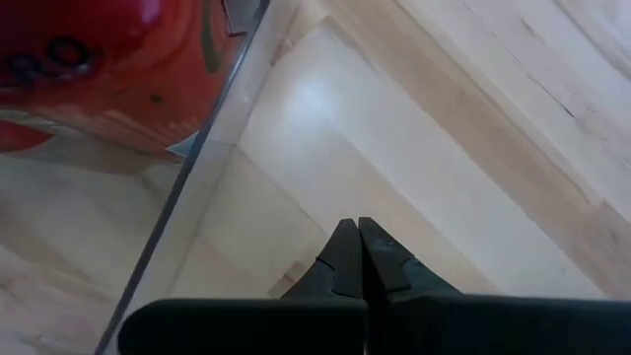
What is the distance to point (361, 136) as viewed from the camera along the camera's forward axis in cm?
17.3

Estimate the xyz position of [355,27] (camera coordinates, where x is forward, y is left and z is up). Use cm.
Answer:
(17.6, -1.9, 8.3)

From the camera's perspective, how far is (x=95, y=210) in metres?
0.155

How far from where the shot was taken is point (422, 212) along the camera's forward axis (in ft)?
0.573

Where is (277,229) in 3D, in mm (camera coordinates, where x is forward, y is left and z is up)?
(165, 22, -26)

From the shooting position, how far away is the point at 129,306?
0.505 ft

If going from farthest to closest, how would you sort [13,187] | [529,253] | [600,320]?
[529,253]
[13,187]
[600,320]

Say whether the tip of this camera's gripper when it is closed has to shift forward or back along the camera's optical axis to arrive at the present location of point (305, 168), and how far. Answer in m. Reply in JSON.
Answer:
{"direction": "forward", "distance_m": 0.059}

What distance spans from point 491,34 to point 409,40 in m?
0.051

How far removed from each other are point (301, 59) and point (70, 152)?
0.123 metres

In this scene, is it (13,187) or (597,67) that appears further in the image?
(597,67)

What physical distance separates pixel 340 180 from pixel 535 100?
12.6 centimetres

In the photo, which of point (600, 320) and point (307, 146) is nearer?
point (600, 320)

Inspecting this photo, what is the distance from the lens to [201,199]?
6.34 inches

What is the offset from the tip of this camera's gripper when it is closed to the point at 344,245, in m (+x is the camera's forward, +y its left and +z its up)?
(-0.025, 0.004, 0.001)

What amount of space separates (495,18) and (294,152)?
14.2 centimetres

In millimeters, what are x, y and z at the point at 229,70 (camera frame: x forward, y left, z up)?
(165, 47, 55)

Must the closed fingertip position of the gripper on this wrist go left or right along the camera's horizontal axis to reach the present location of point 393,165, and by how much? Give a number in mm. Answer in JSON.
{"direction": "right", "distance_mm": 29}

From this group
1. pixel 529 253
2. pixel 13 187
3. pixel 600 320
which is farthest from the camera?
pixel 529 253

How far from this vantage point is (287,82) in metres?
0.170

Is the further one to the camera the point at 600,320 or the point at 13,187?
the point at 13,187

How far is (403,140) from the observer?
0.176 meters

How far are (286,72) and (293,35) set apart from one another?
21 millimetres

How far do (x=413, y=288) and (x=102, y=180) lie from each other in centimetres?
15.7

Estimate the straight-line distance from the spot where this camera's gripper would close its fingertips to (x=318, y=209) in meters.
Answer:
0.060

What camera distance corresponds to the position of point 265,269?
16.3 centimetres

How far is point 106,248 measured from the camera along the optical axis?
154 millimetres
